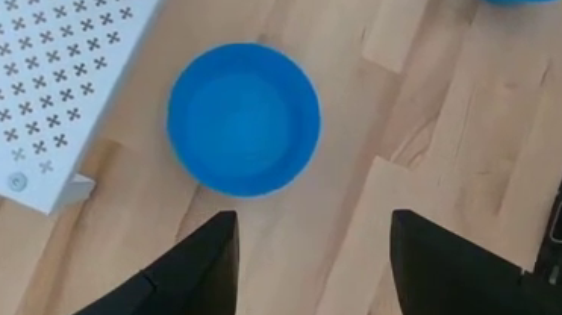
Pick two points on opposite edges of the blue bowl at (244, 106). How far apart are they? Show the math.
Real size ≈ 12.1 cm
Edges: (190, 65), (298, 174)
Size in the image = sqrt((298 - 190)^2 + (174 - 65)^2) = 153 px
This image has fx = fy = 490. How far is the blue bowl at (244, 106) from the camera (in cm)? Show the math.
Depth = focal length * real size / size in the image = 490 * 12.1 / 153 = 38.8 cm
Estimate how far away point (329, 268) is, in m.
0.44
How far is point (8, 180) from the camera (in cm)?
26.2
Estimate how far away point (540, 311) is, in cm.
6.3
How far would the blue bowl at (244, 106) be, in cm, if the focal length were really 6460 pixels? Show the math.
Depth = focal length * real size / size in the image = 6460 * 12.1 / 153 = 510.9 cm
